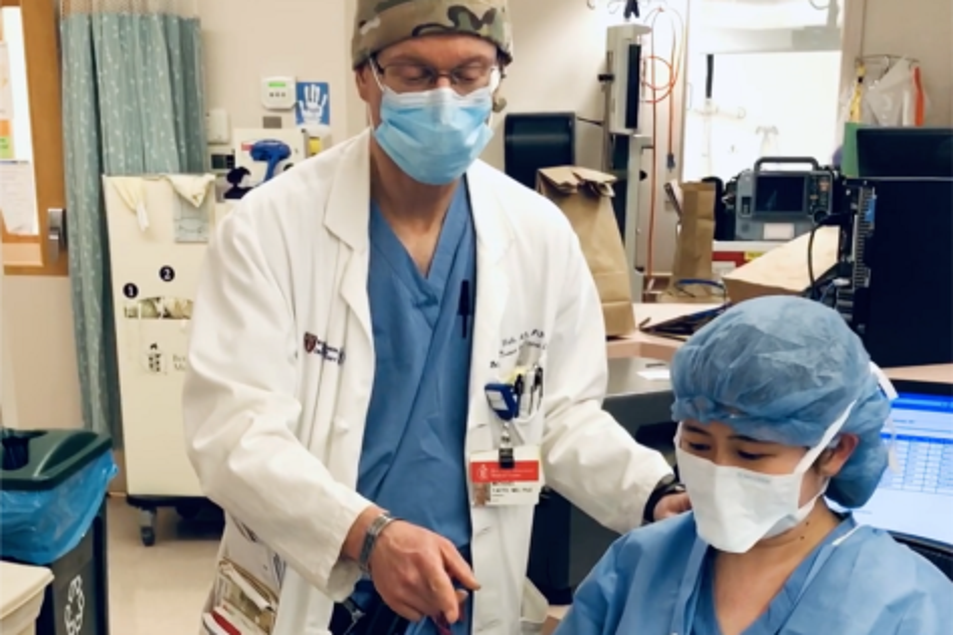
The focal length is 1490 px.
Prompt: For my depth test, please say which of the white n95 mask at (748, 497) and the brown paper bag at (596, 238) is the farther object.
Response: The brown paper bag

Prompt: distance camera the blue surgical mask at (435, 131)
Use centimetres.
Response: 171.1 cm

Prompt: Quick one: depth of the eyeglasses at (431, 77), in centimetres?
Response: 172.1 cm

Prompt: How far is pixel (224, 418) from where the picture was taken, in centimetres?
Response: 161.5 cm

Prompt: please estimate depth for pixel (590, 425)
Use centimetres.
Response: 179.9 cm

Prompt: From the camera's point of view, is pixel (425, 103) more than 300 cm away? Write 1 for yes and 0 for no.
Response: 0

